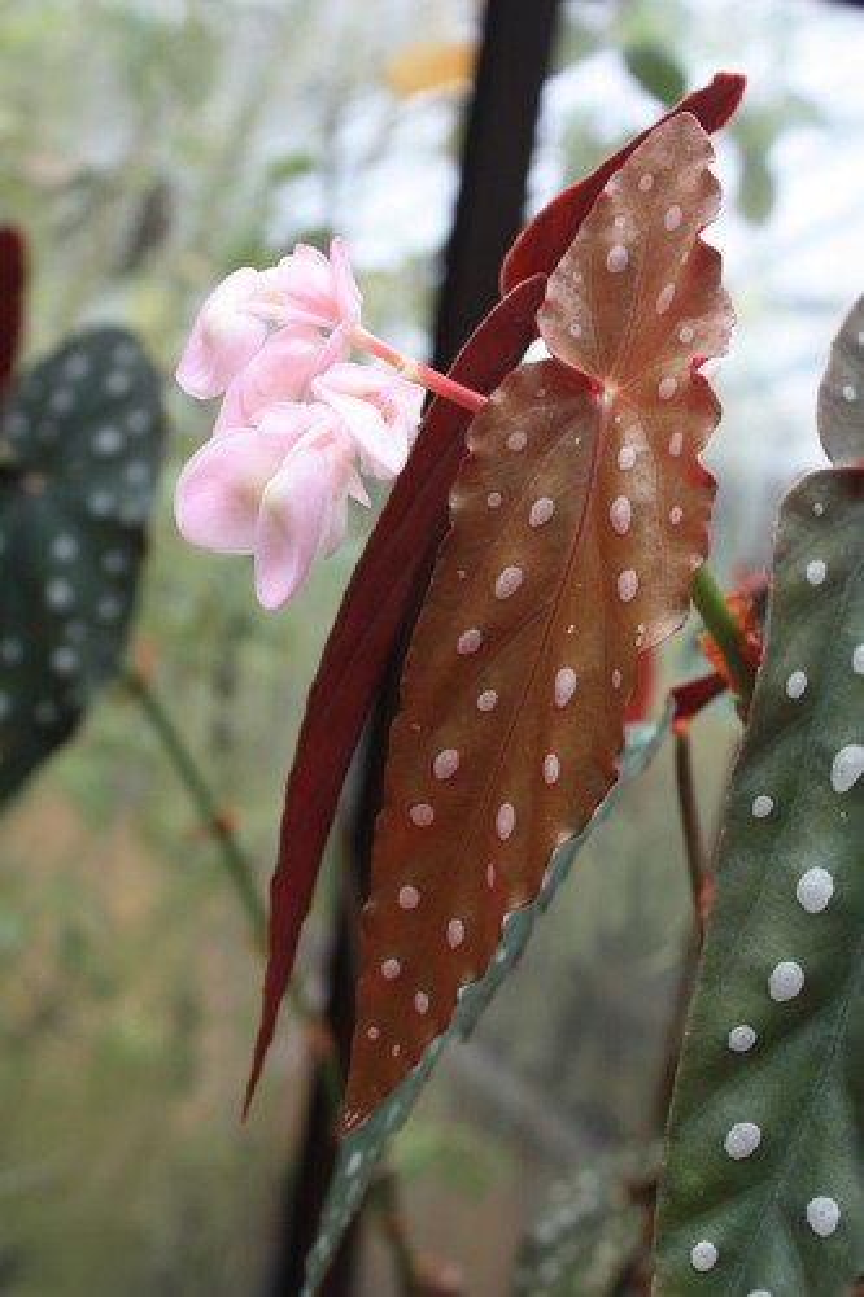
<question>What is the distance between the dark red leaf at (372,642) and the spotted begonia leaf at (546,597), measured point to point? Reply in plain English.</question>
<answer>Roughly 3.0 cm.</answer>
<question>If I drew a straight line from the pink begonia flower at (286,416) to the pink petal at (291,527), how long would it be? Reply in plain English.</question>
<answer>Close to 1.9 cm.</answer>
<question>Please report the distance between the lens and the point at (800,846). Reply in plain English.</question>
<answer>32.5 cm.</answer>
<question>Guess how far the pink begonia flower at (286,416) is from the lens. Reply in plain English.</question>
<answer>32.5 cm, roughly.</answer>
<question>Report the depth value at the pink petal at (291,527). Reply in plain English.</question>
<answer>31.6 cm from the camera.</answer>
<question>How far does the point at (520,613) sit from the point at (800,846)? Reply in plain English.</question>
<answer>I get 5.5 cm.</answer>
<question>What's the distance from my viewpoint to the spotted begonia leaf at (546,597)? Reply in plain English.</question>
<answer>That's 33.3 cm.</answer>
